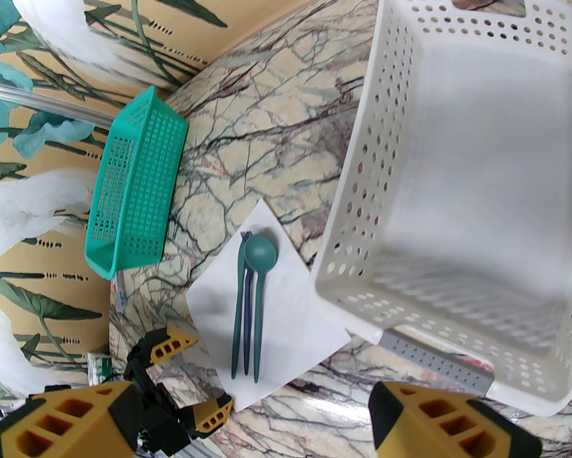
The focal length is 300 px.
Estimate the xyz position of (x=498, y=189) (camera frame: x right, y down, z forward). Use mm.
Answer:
(192, -33, 176)

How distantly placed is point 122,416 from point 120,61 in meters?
0.711

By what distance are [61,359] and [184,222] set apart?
1.975 ft

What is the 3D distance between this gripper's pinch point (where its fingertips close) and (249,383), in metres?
0.280

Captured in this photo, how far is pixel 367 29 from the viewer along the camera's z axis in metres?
0.287

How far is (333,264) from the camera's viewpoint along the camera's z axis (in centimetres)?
20.4

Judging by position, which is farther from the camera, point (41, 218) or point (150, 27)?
point (41, 218)

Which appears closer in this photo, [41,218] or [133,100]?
[133,100]

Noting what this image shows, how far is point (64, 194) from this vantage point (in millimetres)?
716

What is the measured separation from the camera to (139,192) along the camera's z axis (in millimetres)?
472

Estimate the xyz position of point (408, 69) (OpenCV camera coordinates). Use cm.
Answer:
(13.6, -14.6, 21.3)

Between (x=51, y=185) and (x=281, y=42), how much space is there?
70.6 centimetres

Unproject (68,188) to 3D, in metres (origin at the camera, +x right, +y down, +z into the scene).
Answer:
(-0.547, -0.123, 0.726)

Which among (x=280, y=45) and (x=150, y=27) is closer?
(x=280, y=45)

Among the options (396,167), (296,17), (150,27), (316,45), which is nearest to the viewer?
(396,167)

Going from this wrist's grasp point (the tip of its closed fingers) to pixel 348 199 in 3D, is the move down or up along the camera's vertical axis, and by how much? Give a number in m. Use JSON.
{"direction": "up", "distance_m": 0.071}

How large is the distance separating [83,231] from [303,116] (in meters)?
0.706

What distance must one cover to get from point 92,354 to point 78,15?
0.831 meters

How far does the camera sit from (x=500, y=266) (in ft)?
0.557

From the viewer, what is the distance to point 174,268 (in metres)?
0.494

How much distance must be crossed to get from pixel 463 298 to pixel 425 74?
0.212 metres

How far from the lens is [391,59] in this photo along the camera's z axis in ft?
0.632

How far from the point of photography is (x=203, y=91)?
0.538 metres

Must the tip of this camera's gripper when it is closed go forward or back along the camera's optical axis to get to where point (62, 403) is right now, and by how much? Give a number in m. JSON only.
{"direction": "back", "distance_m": 0.029}

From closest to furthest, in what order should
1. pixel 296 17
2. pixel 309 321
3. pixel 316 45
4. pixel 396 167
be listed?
1. pixel 396 167
2. pixel 309 321
3. pixel 316 45
4. pixel 296 17

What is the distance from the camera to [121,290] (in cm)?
64.6

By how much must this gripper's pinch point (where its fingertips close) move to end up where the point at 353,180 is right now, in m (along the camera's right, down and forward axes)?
(0.062, -0.084, 0.106)
